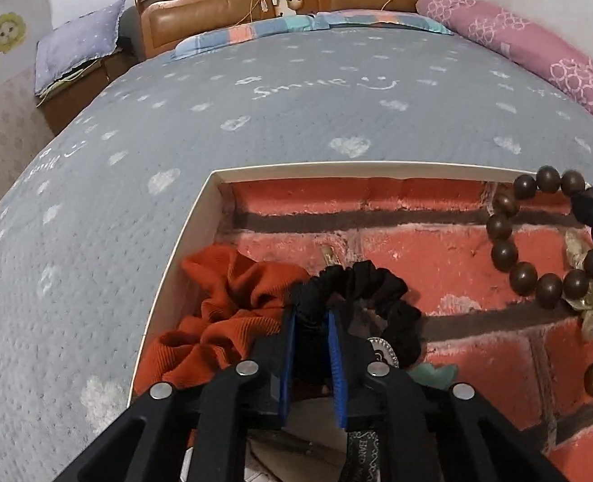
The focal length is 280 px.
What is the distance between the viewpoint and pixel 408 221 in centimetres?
17.8

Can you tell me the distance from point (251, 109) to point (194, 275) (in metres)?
0.295

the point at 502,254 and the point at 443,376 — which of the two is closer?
the point at 443,376

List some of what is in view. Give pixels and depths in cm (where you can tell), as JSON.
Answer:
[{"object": "shallow white box", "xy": [184, 249], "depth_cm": 14.8}, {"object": "grey bedspread", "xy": [264, 109], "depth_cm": 34.2}, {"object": "black scrunchie", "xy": [378, 294], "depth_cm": 12.8}, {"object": "wooden headboard", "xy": [264, 0]}, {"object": "bracelet", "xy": [522, 249]}, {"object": "orange scrunchie", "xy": [224, 312]}]

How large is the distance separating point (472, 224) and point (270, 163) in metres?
0.177

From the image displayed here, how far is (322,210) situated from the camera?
0.631 ft

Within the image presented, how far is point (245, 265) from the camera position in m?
0.132

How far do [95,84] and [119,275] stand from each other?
5.144 feet

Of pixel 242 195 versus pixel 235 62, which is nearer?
pixel 242 195

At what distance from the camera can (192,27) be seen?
1110 mm

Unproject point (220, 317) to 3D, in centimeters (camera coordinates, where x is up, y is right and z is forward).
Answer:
(-3.3, -3.3, 11.5)

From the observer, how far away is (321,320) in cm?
11.4

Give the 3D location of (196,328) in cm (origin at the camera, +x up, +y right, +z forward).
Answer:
(-3.6, -4.2, 10.8)

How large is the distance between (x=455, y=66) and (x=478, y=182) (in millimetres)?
521

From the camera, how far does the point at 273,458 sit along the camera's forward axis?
0.258 ft

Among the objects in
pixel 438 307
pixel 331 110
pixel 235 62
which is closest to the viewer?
pixel 438 307

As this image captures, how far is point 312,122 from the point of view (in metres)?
0.293

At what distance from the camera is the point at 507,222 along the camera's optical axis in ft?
0.481
